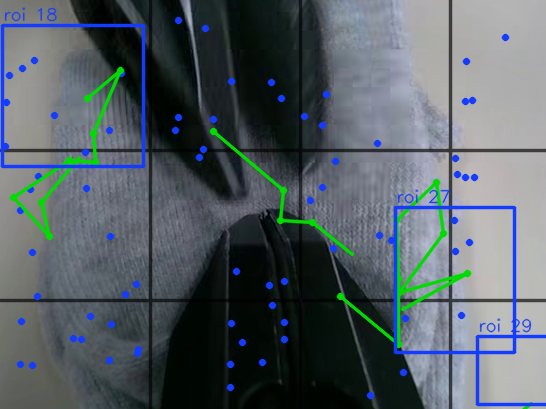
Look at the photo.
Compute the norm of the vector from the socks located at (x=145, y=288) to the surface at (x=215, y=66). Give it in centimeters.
Just about 4.3 centimetres.
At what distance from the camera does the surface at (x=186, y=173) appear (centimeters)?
The camera is 9.7 centimetres from the surface at (x=186, y=173).
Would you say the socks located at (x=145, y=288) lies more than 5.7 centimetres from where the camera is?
Yep.
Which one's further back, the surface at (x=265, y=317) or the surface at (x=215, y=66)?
The surface at (x=215, y=66) is further away.
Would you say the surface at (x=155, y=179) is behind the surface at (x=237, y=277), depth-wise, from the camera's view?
Yep.
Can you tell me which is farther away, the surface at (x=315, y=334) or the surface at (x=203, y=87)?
The surface at (x=203, y=87) sits farther back.
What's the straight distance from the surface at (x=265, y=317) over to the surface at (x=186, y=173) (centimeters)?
About 4.3 centimetres apart.
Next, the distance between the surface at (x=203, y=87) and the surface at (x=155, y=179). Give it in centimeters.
Roughly 2.2 centimetres.
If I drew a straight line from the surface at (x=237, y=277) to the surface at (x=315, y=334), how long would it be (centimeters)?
~1.4 centimetres
